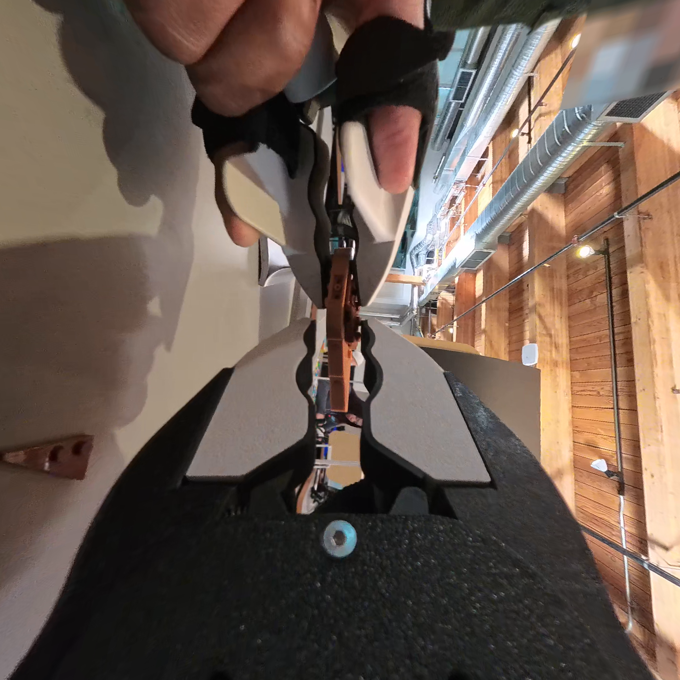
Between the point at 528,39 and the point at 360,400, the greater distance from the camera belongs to the point at 528,39.
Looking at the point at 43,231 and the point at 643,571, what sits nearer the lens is the point at 43,231.
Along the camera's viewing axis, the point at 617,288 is 280.2cm out.
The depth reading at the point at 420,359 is 10.1cm.
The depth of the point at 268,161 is 11.4cm.
